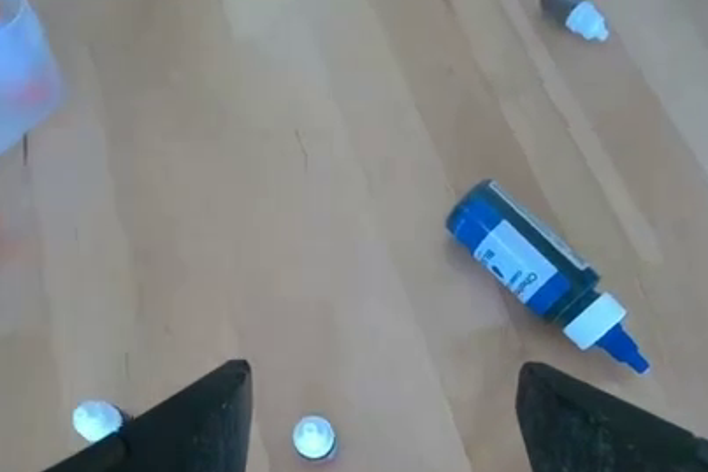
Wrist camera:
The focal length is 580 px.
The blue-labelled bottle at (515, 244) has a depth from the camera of 279 mm.
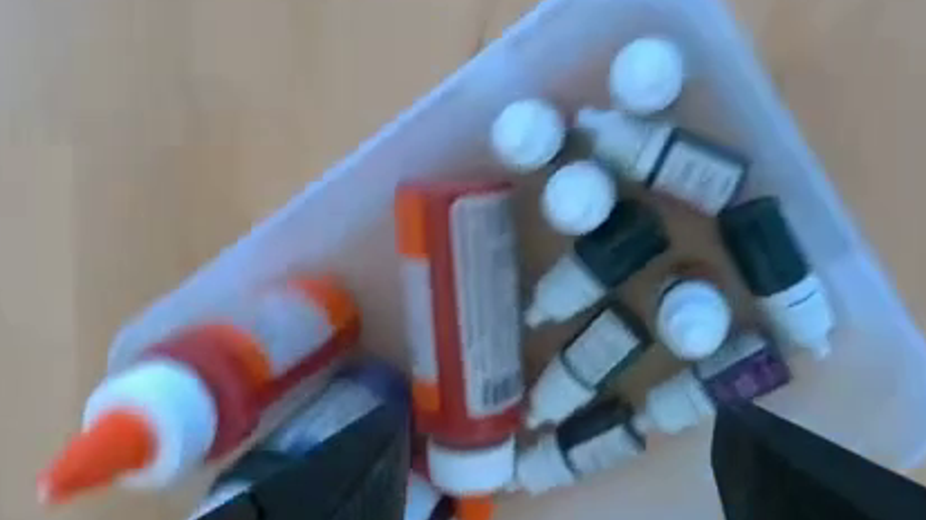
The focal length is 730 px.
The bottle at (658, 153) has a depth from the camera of 198 mm.
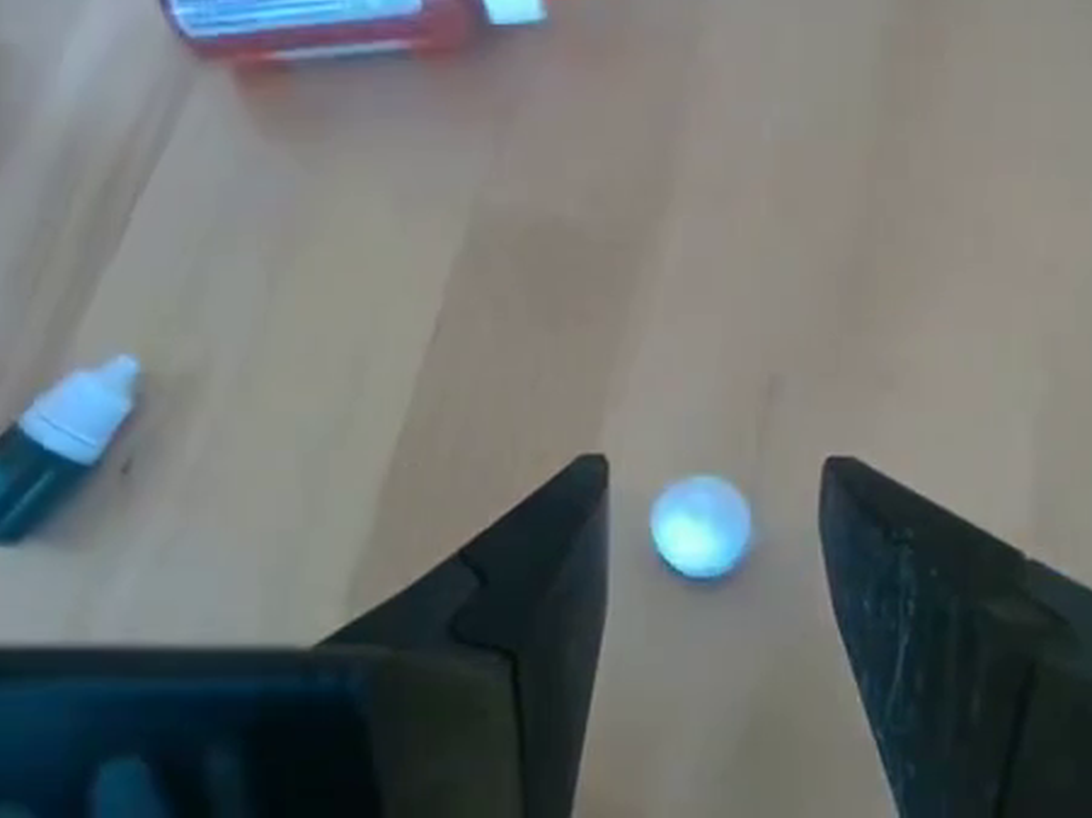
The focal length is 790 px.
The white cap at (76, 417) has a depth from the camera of 180 mm.
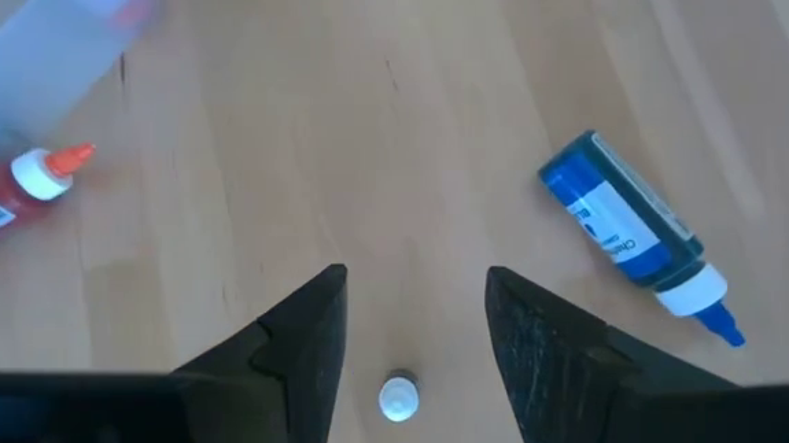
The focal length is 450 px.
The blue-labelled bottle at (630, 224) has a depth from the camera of 205 mm.
